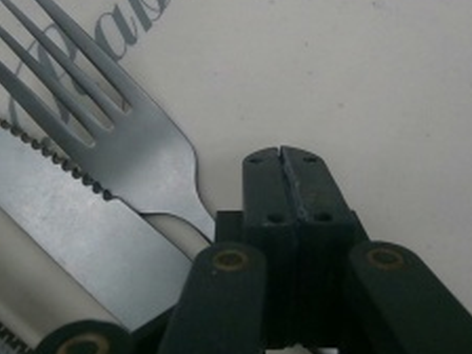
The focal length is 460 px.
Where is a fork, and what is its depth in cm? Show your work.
Location: (138, 159)
Edge pixels: (57, 143), (126, 74)
Apparent size = sqrt((126 - 57)**2 + (143 - 74)**2) = 98 px
Actual size ~ 2.4 cm
Depth = focal length * actual size / apparent size = 460 * 2.4 / 98 = 11.3 cm
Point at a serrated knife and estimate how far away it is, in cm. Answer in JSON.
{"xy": [97, 239], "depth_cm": 10.9}
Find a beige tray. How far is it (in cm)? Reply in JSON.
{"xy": [445, 45], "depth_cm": 12.4}
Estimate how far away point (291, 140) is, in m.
0.118
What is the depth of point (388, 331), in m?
0.057
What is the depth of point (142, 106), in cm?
11.6
